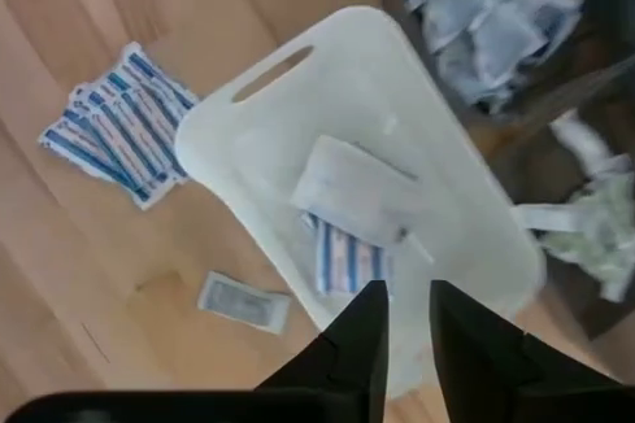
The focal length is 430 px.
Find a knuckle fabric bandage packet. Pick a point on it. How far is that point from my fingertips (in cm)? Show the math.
Where the fingertips would meet: at (419, 304), depth ≈ 10.9 cm
Knuckle fabric bandage packet: at (111, 135), depth ≈ 28.8 cm
Ahead = object depth − fingertip depth = 28.8 − 10.9 = 17.9 cm
Right of the fingertips ≈ -19.4 cm
Down from the fingertips ≈ -8.5 cm
Distance = √(ahead² + right² + down²) = √(17.9² + (-19.4)² + (-8.5)²) = 27.7 cm
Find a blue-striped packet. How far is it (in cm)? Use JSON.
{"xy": [352, 261], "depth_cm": 30.1}
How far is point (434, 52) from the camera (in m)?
0.30
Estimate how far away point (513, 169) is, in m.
0.33
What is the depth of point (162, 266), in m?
0.30
